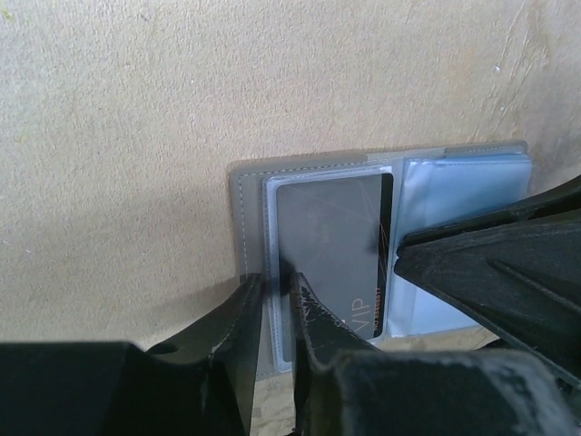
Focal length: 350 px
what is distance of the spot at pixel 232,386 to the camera About 6.7 centimeters.
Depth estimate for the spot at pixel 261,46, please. About 12.4 centimeters.
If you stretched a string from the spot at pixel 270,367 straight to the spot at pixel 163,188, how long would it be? About 10.3 centimeters.
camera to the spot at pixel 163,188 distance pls About 12.8 centimeters.
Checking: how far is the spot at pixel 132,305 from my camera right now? About 13.8 centimeters.
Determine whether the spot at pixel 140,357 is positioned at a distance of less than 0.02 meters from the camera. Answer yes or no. No.
